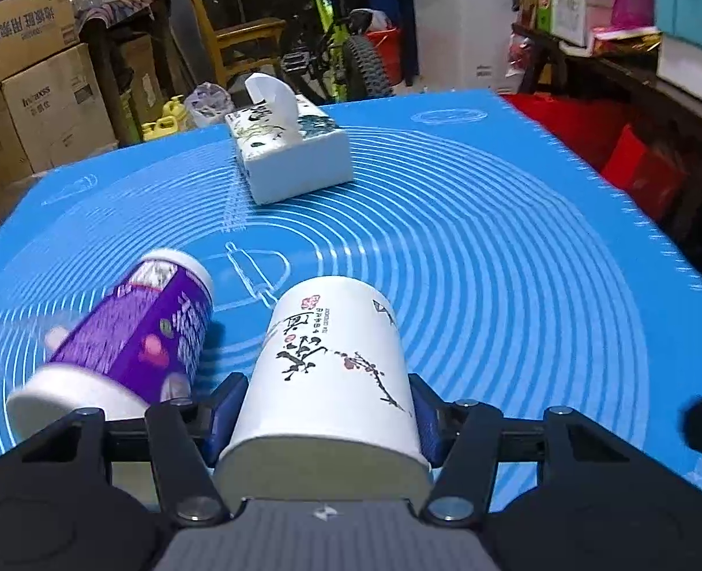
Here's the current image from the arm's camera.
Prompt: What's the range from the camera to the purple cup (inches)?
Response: 6.3 inches

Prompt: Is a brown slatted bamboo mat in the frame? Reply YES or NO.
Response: NO

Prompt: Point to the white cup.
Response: (332, 382)

